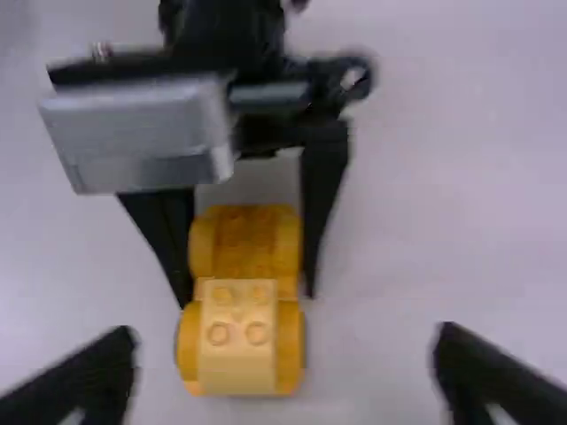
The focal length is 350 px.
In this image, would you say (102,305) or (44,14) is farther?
(44,14)

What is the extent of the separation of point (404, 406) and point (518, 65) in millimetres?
271

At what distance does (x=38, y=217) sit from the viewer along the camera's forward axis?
220 mm

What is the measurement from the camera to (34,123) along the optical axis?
253 mm

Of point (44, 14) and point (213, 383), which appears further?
point (44, 14)

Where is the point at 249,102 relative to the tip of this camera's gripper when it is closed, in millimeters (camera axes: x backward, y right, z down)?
(-10, -11, -69)

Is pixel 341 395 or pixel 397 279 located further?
pixel 397 279

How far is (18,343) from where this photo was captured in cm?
18.6

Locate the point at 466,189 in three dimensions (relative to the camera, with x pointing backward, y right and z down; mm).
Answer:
(-226, 119, -17)

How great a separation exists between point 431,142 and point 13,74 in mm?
327

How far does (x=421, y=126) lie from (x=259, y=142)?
156 mm

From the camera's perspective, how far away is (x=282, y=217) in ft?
0.61

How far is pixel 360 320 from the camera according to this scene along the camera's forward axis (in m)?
0.19

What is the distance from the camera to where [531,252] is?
0.21 m

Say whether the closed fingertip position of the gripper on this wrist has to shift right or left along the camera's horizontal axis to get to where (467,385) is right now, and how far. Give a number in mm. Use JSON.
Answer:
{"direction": "right", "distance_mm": 42}

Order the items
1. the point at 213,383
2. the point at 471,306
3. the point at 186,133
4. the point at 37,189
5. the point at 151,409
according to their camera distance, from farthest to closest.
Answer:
the point at 37,189, the point at 471,306, the point at 151,409, the point at 213,383, the point at 186,133

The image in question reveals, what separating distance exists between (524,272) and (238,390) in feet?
0.57

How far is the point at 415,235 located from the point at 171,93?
0.569ft

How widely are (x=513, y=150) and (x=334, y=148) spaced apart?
17.0cm

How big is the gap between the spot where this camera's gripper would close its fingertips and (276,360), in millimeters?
62

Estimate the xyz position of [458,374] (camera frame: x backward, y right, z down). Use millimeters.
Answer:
(-83, 42, 38)

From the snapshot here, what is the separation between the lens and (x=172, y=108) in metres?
0.08

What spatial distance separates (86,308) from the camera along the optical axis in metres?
0.19

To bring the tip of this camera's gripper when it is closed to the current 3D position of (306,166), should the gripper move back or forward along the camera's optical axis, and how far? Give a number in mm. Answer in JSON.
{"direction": "forward", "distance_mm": 52}

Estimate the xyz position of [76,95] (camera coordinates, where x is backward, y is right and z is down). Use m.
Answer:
(-0.083, -0.050, -0.029)

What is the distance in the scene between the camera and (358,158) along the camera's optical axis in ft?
0.78

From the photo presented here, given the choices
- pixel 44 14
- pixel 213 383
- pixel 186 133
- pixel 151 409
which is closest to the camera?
pixel 186 133
